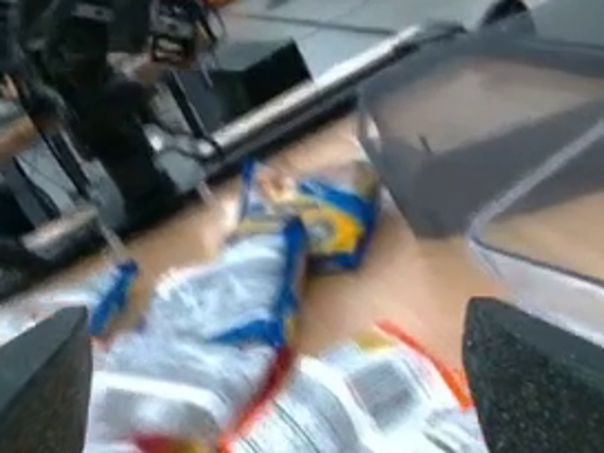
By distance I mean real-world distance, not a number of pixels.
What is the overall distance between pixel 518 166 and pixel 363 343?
178 mm

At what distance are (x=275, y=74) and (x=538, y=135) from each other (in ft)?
8.20

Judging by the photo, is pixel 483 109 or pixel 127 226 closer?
pixel 483 109

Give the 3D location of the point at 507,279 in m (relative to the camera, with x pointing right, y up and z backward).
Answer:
(0.066, -0.017, -0.242)

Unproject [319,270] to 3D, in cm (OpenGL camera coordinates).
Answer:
(1.1, -3.1, -50.9)

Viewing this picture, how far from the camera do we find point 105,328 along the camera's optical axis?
557 mm

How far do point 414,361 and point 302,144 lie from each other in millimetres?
482

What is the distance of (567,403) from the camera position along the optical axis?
83 mm

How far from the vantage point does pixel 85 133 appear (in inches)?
27.98

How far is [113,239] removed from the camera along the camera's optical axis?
0.76m

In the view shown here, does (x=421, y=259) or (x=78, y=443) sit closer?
(x=78, y=443)

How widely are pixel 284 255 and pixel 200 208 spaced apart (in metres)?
0.28

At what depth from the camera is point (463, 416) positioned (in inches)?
11.83

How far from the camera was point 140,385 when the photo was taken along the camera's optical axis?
37.7 centimetres

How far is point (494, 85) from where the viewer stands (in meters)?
0.54

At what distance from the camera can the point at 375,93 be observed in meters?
0.54

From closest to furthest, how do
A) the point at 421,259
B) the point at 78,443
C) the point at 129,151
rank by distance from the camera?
the point at 78,443 < the point at 421,259 < the point at 129,151

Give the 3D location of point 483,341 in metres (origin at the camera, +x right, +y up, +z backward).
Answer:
(0.025, -0.016, -0.103)

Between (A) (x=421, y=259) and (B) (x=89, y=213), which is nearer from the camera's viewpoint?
(A) (x=421, y=259)

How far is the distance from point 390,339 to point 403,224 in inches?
6.52

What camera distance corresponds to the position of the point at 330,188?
533 mm

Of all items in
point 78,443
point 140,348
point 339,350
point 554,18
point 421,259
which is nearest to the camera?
point 78,443

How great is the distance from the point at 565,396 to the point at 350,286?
395 mm
